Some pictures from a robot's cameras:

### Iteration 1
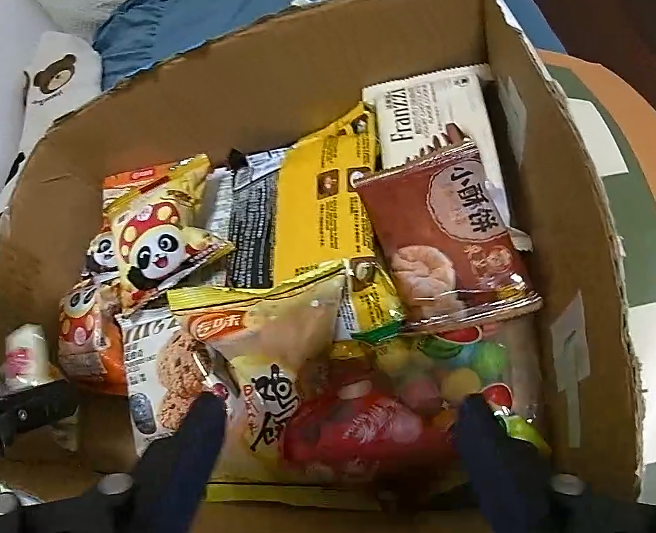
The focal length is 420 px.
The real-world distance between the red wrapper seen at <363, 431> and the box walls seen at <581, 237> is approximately 10.3 cm.
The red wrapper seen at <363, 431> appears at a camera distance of 14.5 cm.

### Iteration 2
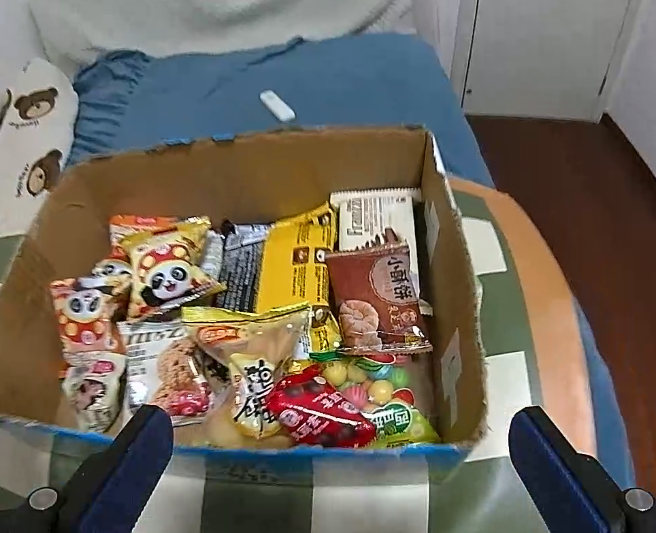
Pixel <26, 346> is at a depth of 27.9 cm.
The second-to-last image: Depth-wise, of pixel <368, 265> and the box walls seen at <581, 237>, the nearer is the box walls seen at <581, 237>.
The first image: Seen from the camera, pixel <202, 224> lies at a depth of 29.2 cm.
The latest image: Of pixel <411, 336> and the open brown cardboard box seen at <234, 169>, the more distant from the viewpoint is the open brown cardboard box seen at <234, 169>.
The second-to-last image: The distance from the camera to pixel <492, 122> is 21.1 cm.
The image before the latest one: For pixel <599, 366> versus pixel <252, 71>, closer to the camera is pixel <599, 366>.
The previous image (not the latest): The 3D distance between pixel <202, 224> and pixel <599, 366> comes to 26.1 cm.
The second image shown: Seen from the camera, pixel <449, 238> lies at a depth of 27.3 cm.
